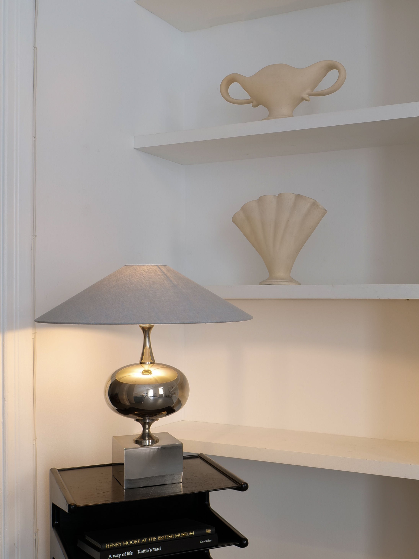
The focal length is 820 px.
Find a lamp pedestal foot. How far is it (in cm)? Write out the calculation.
Location: (147, 461)
Endpoints: (112, 462), (183, 460)
Size in pixels = √((183 - 112)² + (462 - 460)²) = 71 px
True size ≈ 15.5 cm
Distance from the camera = focal length × true size / size in pixels = 820 × 15.5 / 71 = 179.0 cm
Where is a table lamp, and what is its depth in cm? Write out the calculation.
Location: (146, 375)
Endpoints: (144, 264), (147, 485)
Size in pixels = √((147 - 144)² + (485 - 264)²) = 221 px
True size ≈ 47.9 cm
Distance from the camera = focal length × true size / size in pixels = 820 × 47.9 / 221 = 177.7 cm
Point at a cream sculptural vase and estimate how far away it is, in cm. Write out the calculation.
Location: (283, 86)
Endpoints: (222, 95), (346, 76)
Size in pixels = √((346 - 222)² + (95 - 76)²) = 125 px
True size ≈ 32.6 cm
Distance from the camera = focal length × true size / size in pixels = 820 × 32.6 / 125 = 213.9 cm
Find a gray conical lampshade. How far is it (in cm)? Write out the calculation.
Location: (144, 301)
Endpoints: (37, 318), (249, 315)
Size in pixels = √((249 - 37)² + (318 - 315)²) = 212 px
True size ≈ 44.2 cm
Distance from the camera = focal length × true size / size in pixels = 820 × 44.2 / 212 = 171.0 cm
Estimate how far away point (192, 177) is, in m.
2.487
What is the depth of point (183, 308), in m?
1.673
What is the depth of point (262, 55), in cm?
237.3
